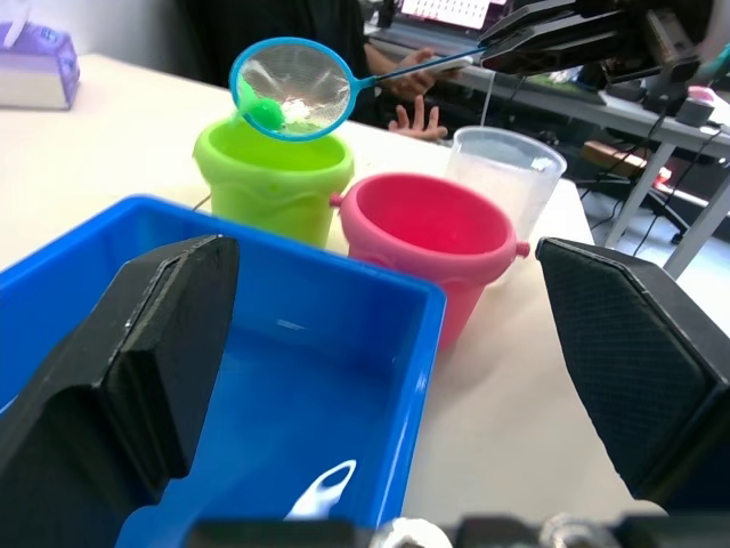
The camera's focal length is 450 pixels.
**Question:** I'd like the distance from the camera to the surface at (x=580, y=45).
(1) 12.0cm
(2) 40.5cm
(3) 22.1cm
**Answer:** (3)

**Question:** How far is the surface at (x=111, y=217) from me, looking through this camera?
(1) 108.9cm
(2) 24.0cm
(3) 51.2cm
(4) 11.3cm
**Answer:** (2)

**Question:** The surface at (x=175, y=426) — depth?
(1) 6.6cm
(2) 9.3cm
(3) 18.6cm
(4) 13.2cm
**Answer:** (1)

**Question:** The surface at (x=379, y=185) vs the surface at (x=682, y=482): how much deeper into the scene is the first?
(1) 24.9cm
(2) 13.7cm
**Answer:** (1)

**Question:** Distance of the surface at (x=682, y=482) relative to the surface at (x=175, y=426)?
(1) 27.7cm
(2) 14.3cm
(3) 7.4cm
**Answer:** (3)

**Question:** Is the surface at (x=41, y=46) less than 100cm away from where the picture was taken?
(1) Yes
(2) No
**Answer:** (1)

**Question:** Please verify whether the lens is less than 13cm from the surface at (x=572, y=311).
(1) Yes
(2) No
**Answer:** (1)

